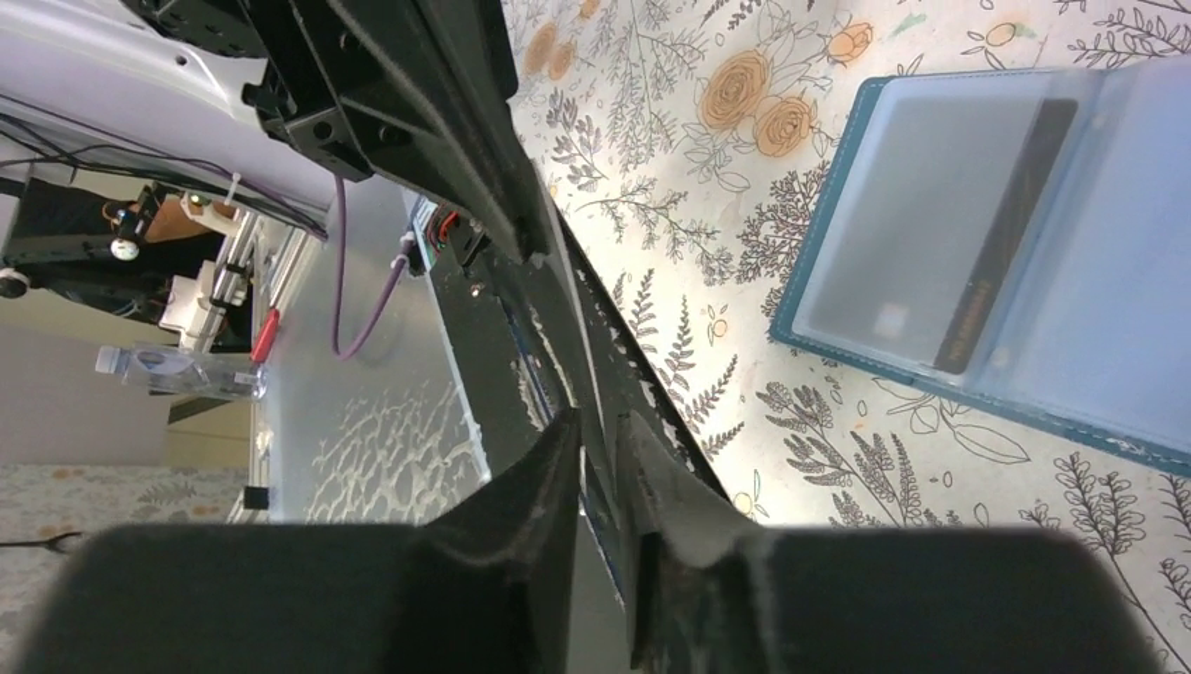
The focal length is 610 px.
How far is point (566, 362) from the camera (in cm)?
33.4
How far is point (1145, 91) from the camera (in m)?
0.160
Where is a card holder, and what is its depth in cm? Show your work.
Location: (969, 280)
Endpoints: (981, 73), (981, 406)
Apparent size = 406 - 73 = 333 px
Real size ~ 10.5 cm
Depth = focal length * real size / apparent size = 610 * 10.5 / 333 = 19.2 cm
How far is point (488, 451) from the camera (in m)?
0.364
